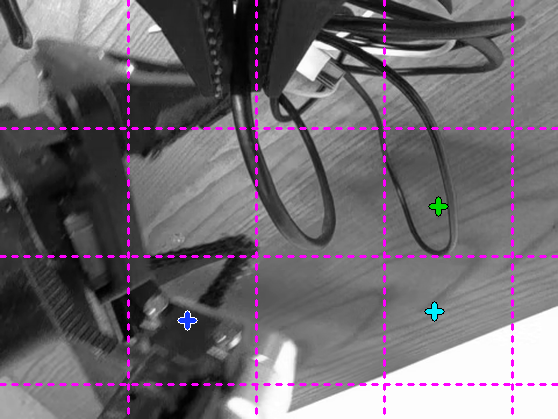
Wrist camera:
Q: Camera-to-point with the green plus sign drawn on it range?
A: Roughly 15.5 in from the viewpoint.
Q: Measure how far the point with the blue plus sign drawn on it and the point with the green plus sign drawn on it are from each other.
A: ~13.4 in
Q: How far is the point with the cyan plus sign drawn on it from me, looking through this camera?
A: 17.6 in.
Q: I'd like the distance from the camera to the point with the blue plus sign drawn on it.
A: About 4.3 in from the camera.
